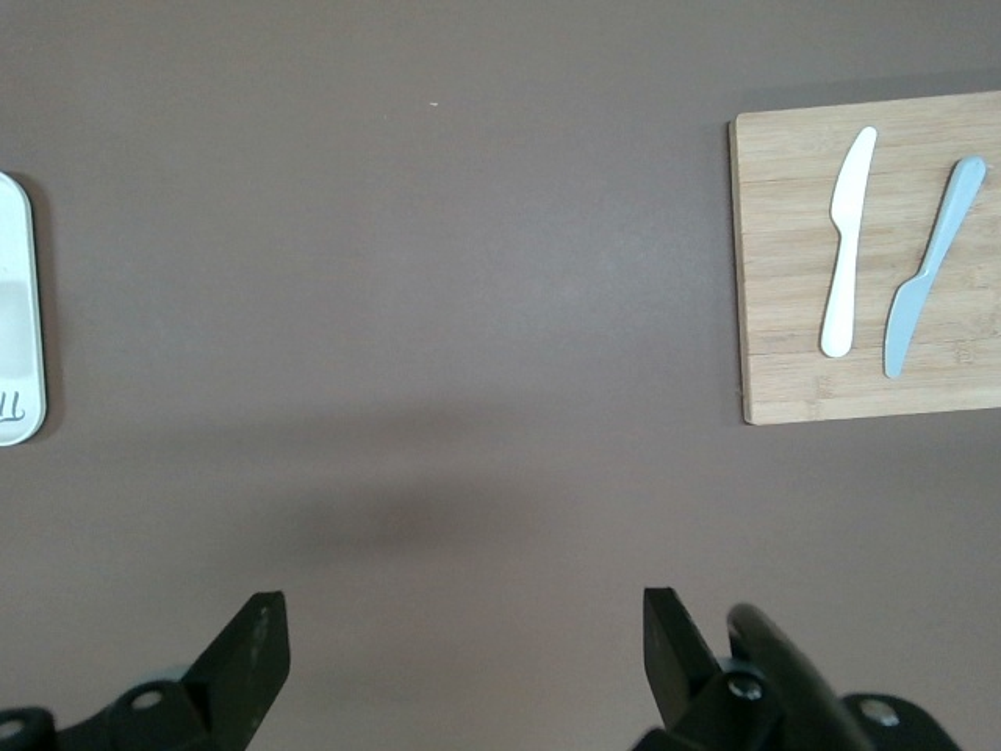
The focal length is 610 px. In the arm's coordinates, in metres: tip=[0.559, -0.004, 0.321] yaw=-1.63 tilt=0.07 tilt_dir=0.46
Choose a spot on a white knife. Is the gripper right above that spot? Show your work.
White knife: at (846, 244)
Going straight down, the gripper lands at: (500, 428)
Error right in the image ≈ 0.266 m
Error up in the image ≈ 0.139 m
Image right, in the arm's axes = (cos(yaw), sin(yaw)) = (cos(-1.63), sin(-1.63)) = (-0.059, -0.998)
Image up, in the arm's axes = (-sin(yaw), cos(yaw)) = (0.998, -0.059)
Move = error right · image right + error up · image up = 0.266 · (-0.059, -0.998) + 0.139 · (0.998, -0.059) = (0.123, -0.274) m
Goal = tip + move = (0.559, -0.004) + (0.123, -0.274) = (0.682, -0.278) m
Length of the move = √(0.123² + (-0.274)²) = 0.300 m
Lined up (within 0.02 m)? 0.300 ≥ 0.02, so no
